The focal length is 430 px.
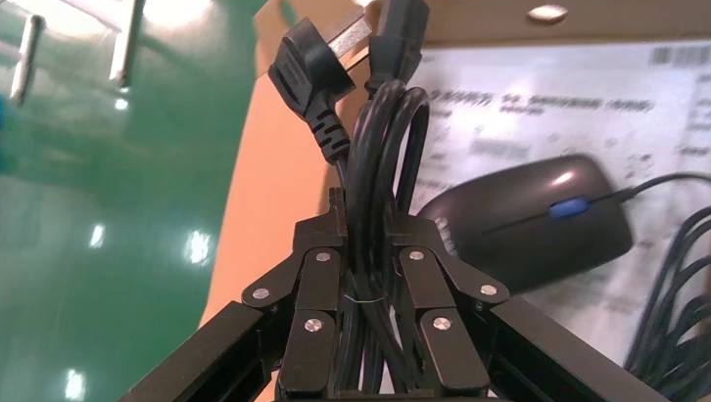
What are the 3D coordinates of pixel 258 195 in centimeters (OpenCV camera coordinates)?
(-8.8, -0.5, 38.0)

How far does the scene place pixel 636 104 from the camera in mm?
219

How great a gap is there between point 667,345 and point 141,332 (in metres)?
1.507

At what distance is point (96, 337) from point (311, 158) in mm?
1556

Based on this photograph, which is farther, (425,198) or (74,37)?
(74,37)

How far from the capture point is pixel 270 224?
13.73 inches

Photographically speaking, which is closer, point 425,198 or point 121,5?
point 425,198

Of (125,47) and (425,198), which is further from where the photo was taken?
(125,47)

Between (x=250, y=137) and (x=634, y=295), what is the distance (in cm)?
33.9

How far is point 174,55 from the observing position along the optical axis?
1.534m

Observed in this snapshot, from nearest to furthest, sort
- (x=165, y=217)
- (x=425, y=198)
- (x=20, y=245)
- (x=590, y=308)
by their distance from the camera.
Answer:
1. (x=590, y=308)
2. (x=425, y=198)
3. (x=165, y=217)
4. (x=20, y=245)

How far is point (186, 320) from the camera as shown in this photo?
1301 mm

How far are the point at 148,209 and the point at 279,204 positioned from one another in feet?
4.323

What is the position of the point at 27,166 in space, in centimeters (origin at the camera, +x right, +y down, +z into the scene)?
(-149.3, -15.6, 184.9)

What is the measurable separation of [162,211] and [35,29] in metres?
1.413

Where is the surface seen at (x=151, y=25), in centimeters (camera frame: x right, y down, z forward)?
(-80.2, -68.9, 162.0)

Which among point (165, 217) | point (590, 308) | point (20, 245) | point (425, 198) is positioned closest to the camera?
point (590, 308)

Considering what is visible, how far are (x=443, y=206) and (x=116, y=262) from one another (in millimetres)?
1580

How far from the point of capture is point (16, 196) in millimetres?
1851

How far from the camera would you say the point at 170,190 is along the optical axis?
143.2 cm

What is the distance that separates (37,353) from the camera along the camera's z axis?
159.0 centimetres

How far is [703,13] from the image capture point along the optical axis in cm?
19.3

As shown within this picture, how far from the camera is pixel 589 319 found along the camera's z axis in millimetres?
217
